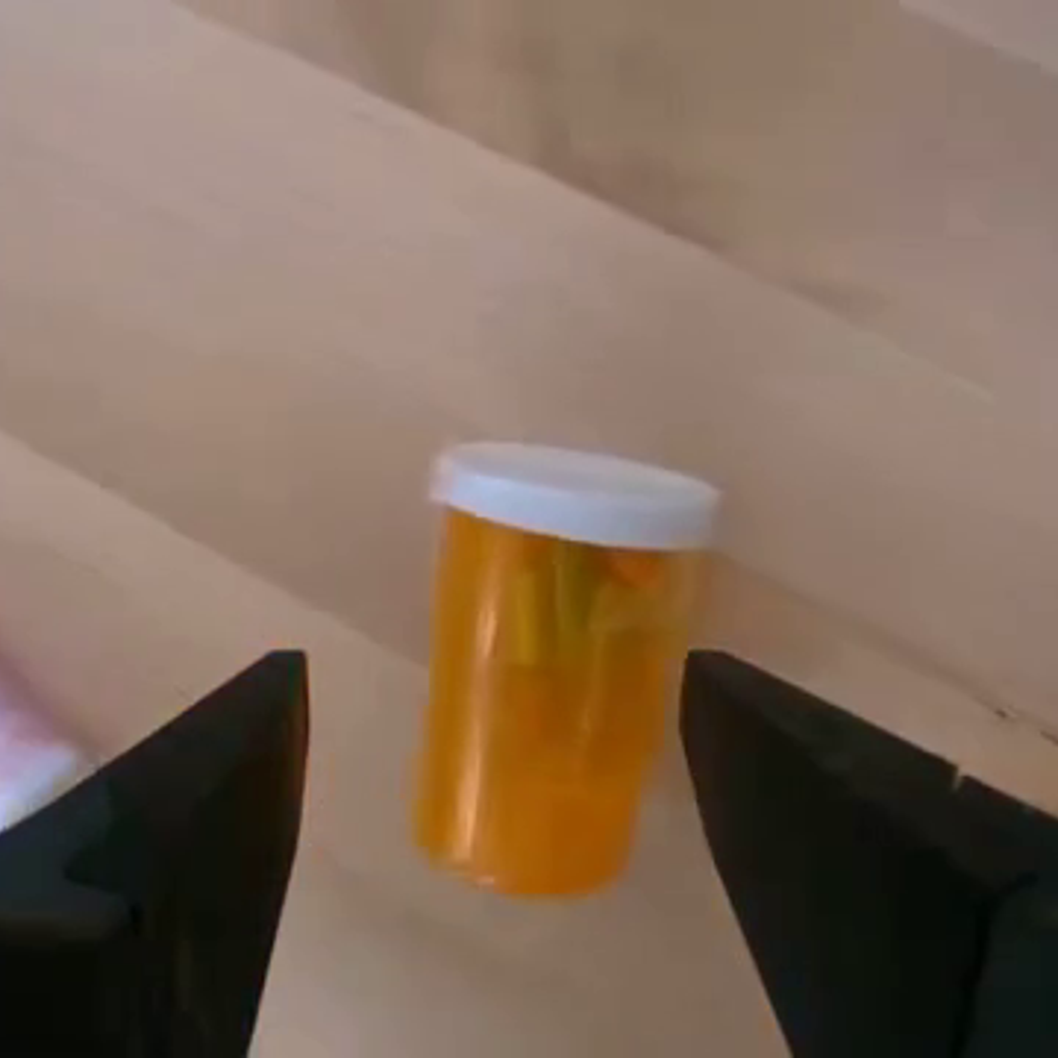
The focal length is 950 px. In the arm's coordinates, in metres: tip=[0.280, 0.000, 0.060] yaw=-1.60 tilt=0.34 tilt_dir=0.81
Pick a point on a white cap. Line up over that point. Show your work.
White cap: pixel (577, 495)
Spot straight below the gripper: (563, 627)
Gap right in the picture ≈ 0.001 m
Gap up in the picture ≈ 0.020 m
Picture right, in the arm's axes = (cos(yaw), sin(yaw)) = (cos(-1.60), sin(-1.60)) = (-0.029, -1.000)
Picture up, in the arm's axes = (-sin(yaw), cos(yaw)) = (1.000, -0.029)
Move = gap right × picture right + gap up × picture up = 0.001 × (-0.029, -1.000) + 0.020 × (1.000, -0.029) = (0.020, -0.002) m
New position = tip + move = (0.280, 0.000) + (0.020, -0.002) = (0.300, -0.002) m
Length of the move = √(0.020² + (-0.002)²) = 0.02010 m
Lined up before the move (within 0.02 m)? 0.02010 ≥ 0.02, so no
